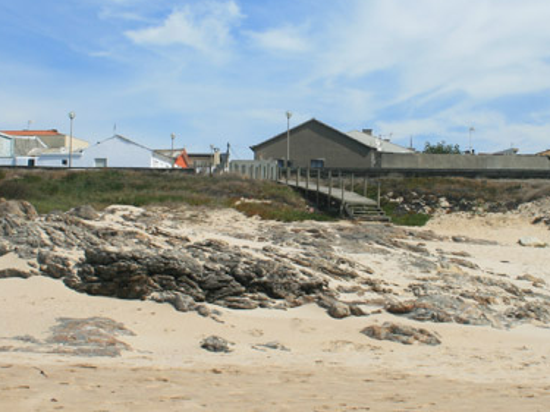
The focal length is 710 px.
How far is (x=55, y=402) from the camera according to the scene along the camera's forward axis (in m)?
5.68

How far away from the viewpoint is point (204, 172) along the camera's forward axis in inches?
1462

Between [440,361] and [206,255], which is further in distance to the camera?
[206,255]

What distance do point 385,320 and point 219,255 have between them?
127 inches

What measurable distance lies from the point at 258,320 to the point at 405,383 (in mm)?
3729

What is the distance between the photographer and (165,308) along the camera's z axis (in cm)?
1070

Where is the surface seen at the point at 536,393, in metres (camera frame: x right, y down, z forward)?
(2.51, 1.80, 6.76)

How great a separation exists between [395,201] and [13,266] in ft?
70.8

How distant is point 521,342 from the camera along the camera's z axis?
9789mm

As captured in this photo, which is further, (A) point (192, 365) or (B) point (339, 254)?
(B) point (339, 254)

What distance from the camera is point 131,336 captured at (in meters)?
9.30

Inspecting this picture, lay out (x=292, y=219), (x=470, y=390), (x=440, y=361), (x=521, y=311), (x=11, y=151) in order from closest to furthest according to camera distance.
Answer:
(x=470, y=390) < (x=440, y=361) < (x=521, y=311) < (x=292, y=219) < (x=11, y=151)

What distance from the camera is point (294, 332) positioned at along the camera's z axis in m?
10.0

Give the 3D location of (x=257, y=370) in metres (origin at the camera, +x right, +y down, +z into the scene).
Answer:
(-0.18, 1.74, 7.62)

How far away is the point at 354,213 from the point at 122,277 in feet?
54.1

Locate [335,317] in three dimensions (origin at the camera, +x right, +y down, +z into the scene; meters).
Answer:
(0.93, 1.71, 10.94)

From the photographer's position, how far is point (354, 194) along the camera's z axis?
30.7m

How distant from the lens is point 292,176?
36.4m

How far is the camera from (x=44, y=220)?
1550 centimetres

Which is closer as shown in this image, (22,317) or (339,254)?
(22,317)

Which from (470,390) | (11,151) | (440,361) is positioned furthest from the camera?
(11,151)

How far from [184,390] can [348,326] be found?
4.54 meters

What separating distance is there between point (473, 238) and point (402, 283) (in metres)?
9.96
